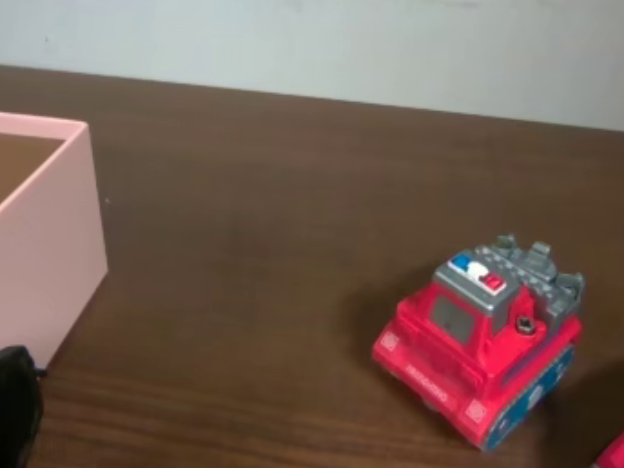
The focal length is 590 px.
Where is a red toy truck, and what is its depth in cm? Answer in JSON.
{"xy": [476, 343], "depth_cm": 25.5}
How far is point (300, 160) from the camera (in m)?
0.507
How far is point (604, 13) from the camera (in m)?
0.556
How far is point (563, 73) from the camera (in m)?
0.590
